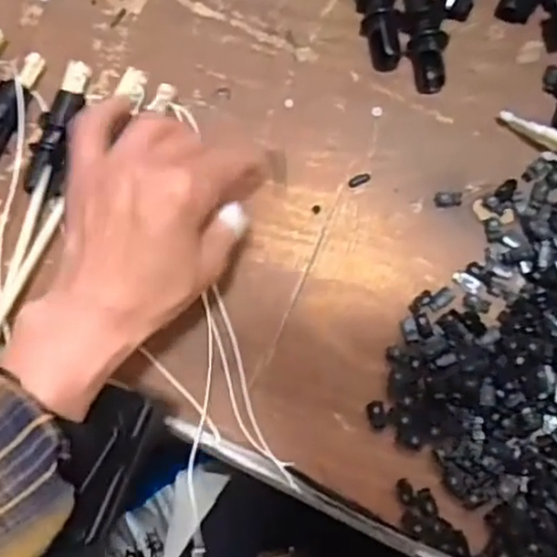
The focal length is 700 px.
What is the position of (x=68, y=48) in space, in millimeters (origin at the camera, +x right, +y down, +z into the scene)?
(-135, -148, 457)

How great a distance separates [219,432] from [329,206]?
149 millimetres

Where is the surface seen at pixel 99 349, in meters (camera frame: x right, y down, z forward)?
(-0.079, 0.031, 0.308)

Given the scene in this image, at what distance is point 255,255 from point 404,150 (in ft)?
0.361

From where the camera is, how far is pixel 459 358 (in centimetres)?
38.9

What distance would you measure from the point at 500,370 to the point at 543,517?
8.0cm

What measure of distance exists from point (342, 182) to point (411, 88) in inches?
2.79

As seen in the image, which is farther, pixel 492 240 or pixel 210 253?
pixel 492 240

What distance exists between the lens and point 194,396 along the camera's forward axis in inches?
16.10

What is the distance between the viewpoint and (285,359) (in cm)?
40.9

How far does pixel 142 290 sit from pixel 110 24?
228mm

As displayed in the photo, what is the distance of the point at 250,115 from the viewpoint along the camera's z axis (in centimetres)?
43.6

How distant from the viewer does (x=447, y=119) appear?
421 millimetres

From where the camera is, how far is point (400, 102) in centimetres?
42.5

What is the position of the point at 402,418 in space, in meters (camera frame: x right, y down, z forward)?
(0.070, 0.079, 0.390)

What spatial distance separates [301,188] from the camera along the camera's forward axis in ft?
1.400

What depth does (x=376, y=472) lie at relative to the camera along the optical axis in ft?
1.283

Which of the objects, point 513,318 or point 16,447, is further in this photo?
point 513,318

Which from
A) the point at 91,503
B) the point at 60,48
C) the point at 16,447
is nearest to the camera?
the point at 16,447

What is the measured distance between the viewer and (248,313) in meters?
0.415

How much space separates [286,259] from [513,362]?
5.62 inches

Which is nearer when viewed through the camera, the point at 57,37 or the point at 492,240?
the point at 492,240

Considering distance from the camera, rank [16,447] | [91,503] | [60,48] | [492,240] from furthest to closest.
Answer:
[60,48] → [492,240] → [91,503] → [16,447]
